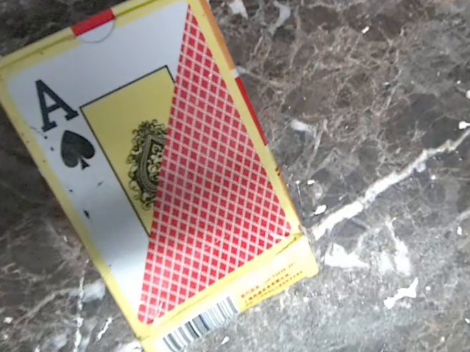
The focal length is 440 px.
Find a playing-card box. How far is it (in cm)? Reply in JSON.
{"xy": [123, 97], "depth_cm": 13.6}
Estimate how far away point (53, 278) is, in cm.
15.1
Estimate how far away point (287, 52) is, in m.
0.170
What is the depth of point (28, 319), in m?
0.150
